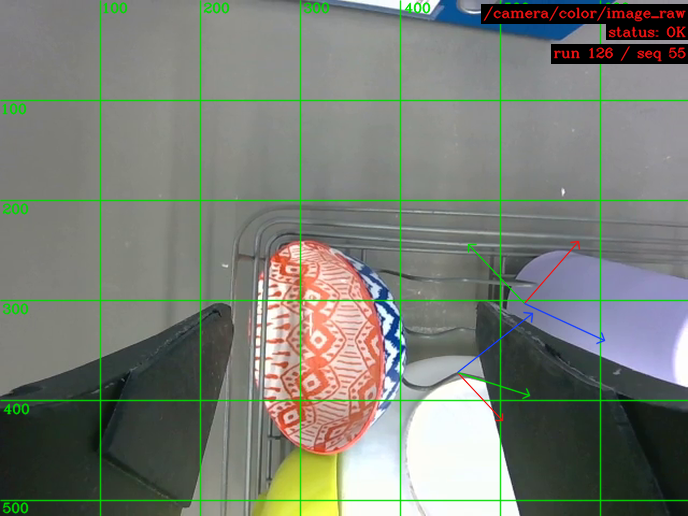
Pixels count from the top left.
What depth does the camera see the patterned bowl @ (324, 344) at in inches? 8.8
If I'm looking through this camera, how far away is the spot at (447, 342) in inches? 13.2
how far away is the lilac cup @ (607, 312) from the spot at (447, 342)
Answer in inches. 5.0
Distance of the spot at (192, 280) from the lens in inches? 11.8
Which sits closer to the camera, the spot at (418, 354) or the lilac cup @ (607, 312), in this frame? lilac cup @ (607, 312)
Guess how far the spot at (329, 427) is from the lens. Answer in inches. 8.6
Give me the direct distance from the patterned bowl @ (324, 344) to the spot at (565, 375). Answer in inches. 6.0
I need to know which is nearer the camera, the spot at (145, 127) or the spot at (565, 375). spot at (565, 375)
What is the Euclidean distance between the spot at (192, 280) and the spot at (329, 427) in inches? 5.9
